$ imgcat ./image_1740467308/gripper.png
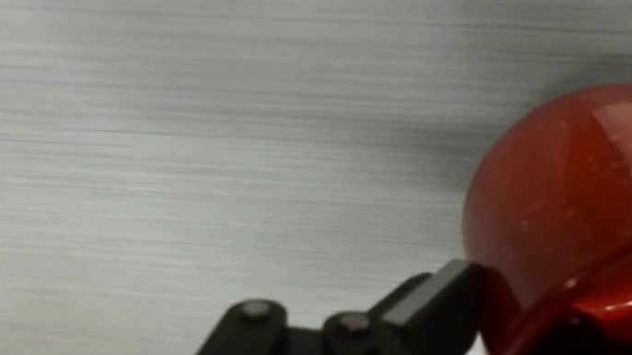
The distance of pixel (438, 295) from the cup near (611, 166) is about 45 mm.
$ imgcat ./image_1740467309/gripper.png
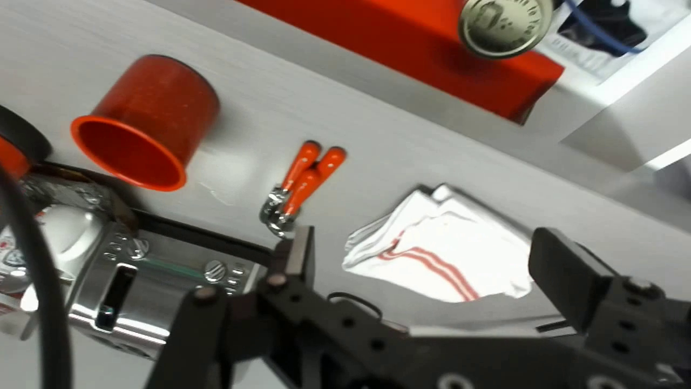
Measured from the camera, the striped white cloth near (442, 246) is 419 mm away.
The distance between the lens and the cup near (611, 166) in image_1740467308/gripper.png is 136 mm.
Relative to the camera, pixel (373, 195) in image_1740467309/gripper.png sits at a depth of 437 mm.
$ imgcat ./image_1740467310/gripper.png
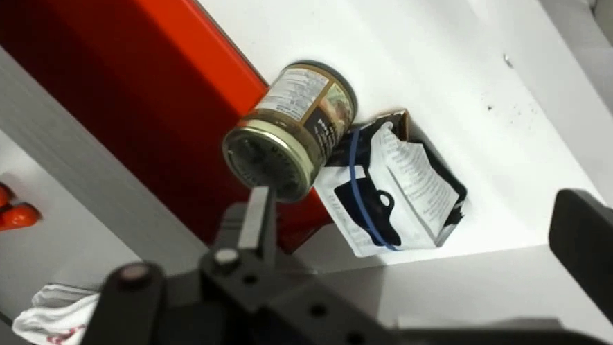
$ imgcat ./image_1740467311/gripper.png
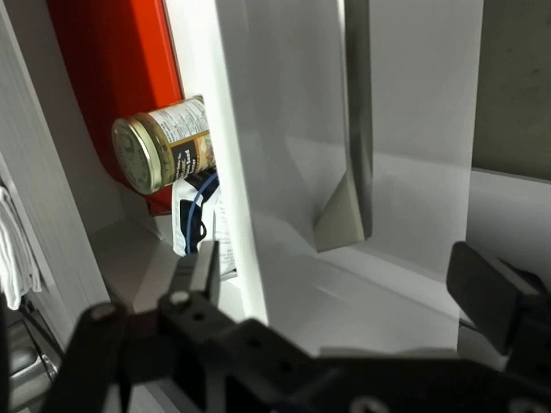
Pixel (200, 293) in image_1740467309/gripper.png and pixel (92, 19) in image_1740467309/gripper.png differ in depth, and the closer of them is pixel (200, 293) in image_1740467309/gripper.png.
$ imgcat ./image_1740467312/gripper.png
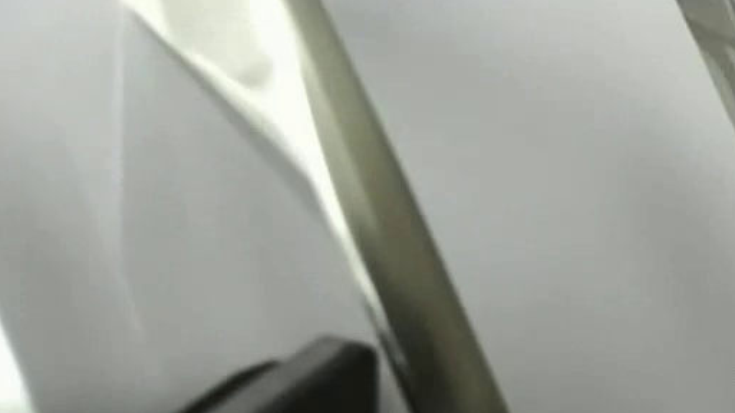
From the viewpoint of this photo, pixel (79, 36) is 149 mm away.
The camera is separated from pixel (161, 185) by 149 mm.
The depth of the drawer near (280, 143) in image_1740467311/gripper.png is 168 mm.
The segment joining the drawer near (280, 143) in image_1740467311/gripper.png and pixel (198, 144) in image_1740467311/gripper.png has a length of 225 mm.
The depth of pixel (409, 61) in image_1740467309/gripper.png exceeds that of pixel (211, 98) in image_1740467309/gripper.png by 128 mm.
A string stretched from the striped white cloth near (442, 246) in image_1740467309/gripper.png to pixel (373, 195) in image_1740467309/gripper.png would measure 91 mm.
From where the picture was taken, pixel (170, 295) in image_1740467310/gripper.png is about 110 mm away.
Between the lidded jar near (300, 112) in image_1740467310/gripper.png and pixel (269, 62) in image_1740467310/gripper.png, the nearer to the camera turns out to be the lidded jar near (300, 112) in image_1740467310/gripper.png.
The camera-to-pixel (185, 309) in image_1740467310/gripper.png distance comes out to 110 mm.
